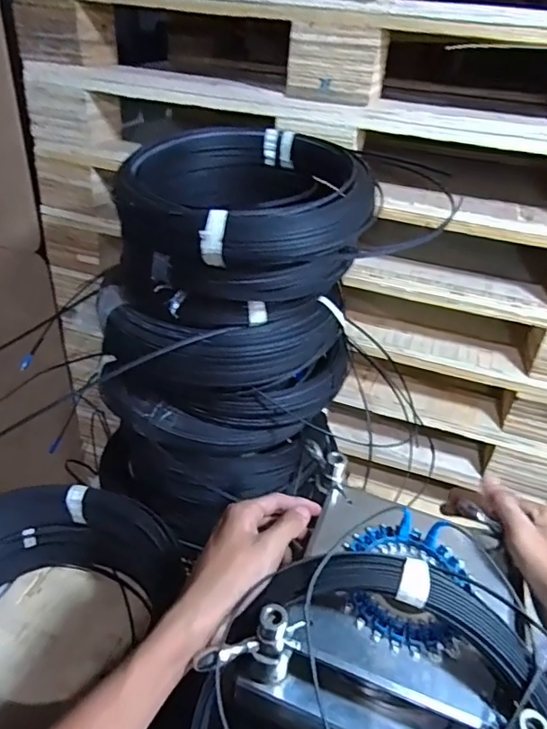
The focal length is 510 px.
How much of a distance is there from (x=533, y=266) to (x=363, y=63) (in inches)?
16.85

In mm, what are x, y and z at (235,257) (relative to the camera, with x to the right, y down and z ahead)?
(-40, -111, 536)

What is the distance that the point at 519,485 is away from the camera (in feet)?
3.09

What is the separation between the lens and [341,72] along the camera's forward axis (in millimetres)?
710

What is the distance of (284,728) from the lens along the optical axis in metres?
0.40

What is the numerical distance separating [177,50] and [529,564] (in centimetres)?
138.3

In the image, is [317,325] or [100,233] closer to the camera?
[317,325]

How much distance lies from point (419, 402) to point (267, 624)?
619 millimetres

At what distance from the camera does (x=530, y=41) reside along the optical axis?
0.63m

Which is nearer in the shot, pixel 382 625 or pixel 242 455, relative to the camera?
pixel 382 625

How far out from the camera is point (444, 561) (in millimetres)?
447

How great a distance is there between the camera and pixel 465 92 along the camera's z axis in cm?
107.2

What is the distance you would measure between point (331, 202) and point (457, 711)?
18.11 inches

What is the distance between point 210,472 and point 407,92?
2.946ft

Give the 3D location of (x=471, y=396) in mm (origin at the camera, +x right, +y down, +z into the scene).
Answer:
(370, 60, 960)

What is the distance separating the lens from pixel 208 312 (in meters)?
0.60

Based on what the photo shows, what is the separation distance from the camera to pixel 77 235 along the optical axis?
0.98 m

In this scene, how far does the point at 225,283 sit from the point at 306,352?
141mm

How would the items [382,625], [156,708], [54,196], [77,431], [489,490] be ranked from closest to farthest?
[156,708], [382,625], [489,490], [54,196], [77,431]

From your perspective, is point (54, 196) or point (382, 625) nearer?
point (382, 625)

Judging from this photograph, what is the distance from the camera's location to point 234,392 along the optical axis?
0.63 m

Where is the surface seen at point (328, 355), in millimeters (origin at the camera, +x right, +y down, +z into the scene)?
(74, -11, 689)

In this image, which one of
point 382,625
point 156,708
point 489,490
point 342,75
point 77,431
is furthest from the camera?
point 77,431
